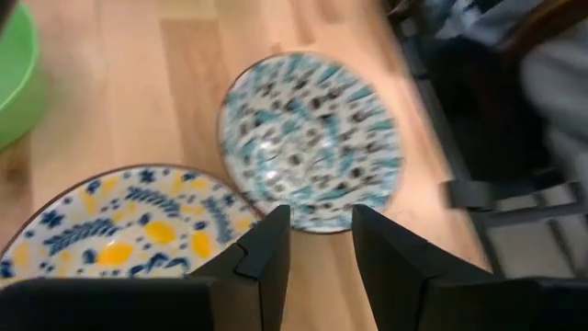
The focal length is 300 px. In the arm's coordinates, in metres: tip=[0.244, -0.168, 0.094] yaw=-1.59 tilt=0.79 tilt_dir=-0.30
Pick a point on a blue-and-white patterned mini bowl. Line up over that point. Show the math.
Blue-and-white patterned mini bowl: at (307, 130)
Going straight down, the gripper lands at: (268, 256)
Offset right in the image ≈ 0.023 m
Offset up in the image ≈ 0.093 m
Image right, in the arm's axes = (cos(yaw), sin(yaw)) = (cos(-1.59), sin(-1.59)) = (-0.019, -1.000)
Image up, in the arm's axes = (-sin(yaw), cos(yaw)) = (1.000, -0.019)
Move = offset right × image right + offset up × image up = 0.023 × (-0.019, -1.000) + 0.093 × (1.000, -0.019) = (0.093, -0.025) m
New position = tip + move = (0.244, -0.168) + (0.093, -0.025) = (0.337, -0.193) m
Distance to move = √(0.093² + (-0.025)²) = 0.096 m
Already lined up (within 0.02 m)? 0.096 ≥ 0.02, so no
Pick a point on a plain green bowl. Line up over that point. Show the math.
Plain green bowl: at (23, 97)
Going straight down, the gripper lands at: (268, 256)
Offset right in the image ≈ -0.144 m
Offset up in the image ≈ 0.070 m
Image right, in the arm's axes = (cos(yaw), sin(yaw)) = (cos(-1.59), sin(-1.59)) = (-0.019, -1.000)
Image up, in the arm's axes = (-sin(yaw), cos(yaw)) = (1.000, -0.019)
Move = offset right × image right + offset up × image up = -0.144 × (-0.019, -1.000) + 0.070 × (1.000, -0.019) = (0.073, 0.143) m
New position = tip + move = (0.244, -0.168) + (0.073, 0.143) = (0.317, -0.025) m
Distance to move = √(0.073² + 0.143²) = 0.161 m
Already lined up (within 0.02 m)? 0.161 ≥ 0.02, so no
